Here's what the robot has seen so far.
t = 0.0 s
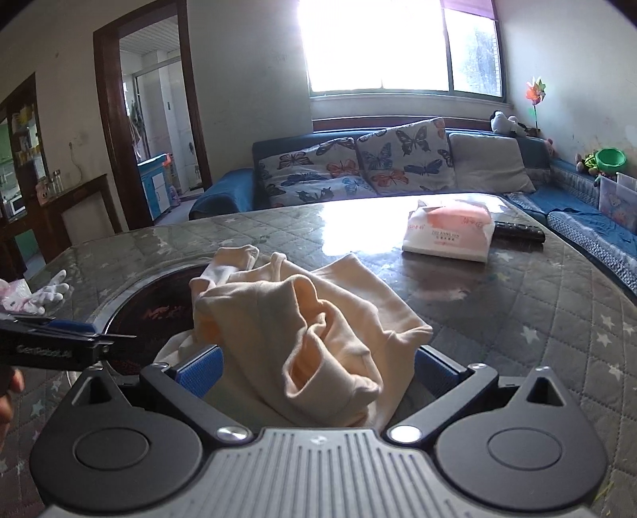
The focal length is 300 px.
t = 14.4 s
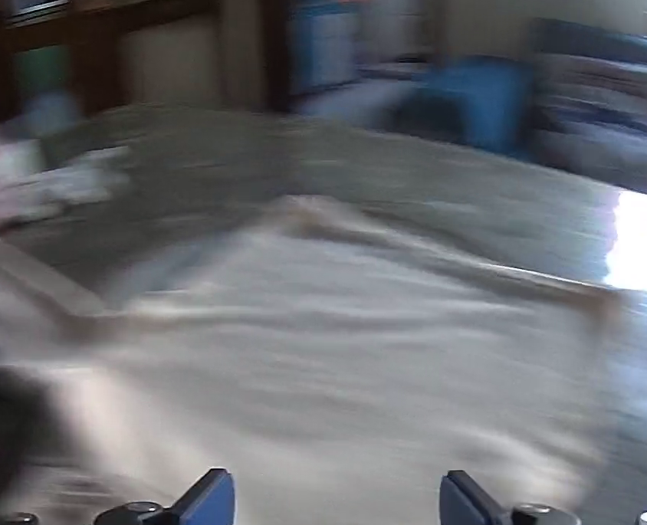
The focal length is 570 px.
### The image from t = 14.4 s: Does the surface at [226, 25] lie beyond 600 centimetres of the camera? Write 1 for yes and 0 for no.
0

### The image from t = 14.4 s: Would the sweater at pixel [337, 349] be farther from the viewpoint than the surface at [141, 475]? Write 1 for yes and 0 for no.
1

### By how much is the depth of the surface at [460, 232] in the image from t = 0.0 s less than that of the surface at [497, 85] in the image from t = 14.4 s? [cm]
102.9 centimetres

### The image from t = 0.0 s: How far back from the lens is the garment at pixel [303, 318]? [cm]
19.5 centimetres

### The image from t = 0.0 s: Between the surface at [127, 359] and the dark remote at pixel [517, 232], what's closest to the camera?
the surface at [127, 359]

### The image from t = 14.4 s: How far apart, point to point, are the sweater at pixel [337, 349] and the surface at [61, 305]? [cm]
18.7 centimetres

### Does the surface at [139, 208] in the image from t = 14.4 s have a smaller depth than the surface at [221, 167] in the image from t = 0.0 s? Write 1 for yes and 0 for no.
1

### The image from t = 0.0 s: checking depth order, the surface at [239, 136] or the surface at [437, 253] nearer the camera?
the surface at [437, 253]

